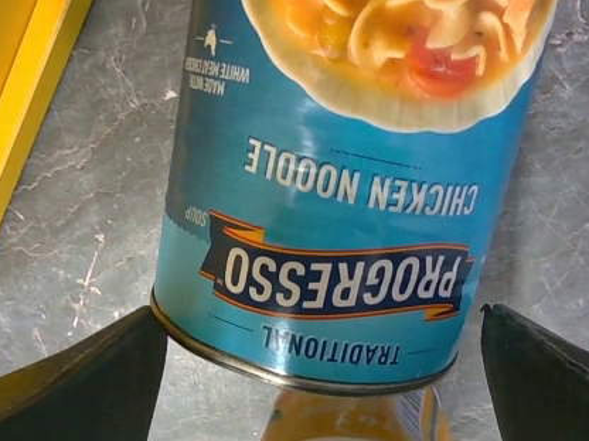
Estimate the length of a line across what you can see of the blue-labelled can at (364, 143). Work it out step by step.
Actual size ≈ 7.2 cm
Edge pixels: (178, 116), (512, 166)
Size in the image = √((512 − 178)² + (166 − 116)²) = 338 px
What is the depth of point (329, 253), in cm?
11.0
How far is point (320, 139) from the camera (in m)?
0.103
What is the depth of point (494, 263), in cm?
19.0
